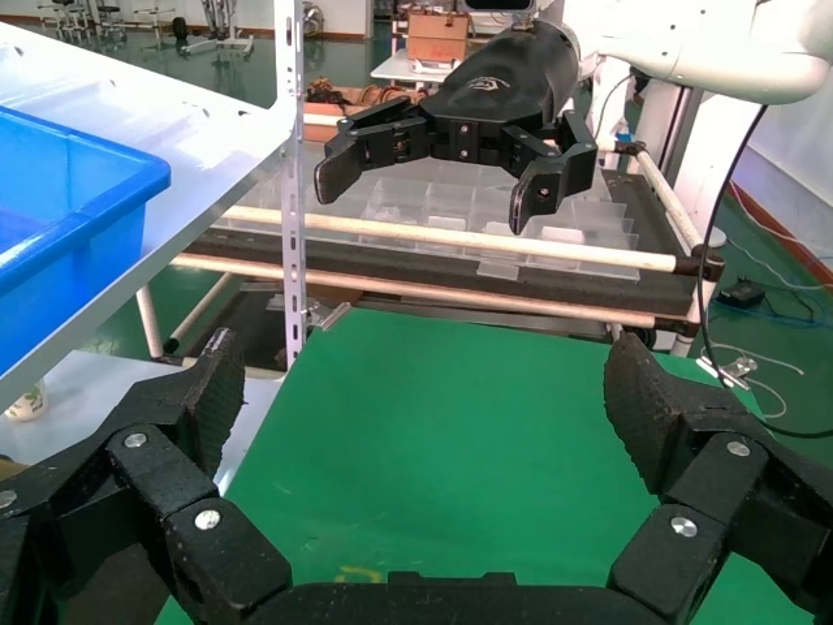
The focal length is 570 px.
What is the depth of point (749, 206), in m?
3.291
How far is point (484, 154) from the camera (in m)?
0.339
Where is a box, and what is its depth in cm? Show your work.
Position in the image: (435, 31)
Endpoints: (409, 36), (466, 38)
Size in pixels = sqrt((466 - 409)**2 + (38 - 36)**2) = 57 px
Physical size ~ 35.4 cm
Depth = focal length * physical size / size in pixels = 570 * 35.4 / 57 = 354.0 cm
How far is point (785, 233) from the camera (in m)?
2.964
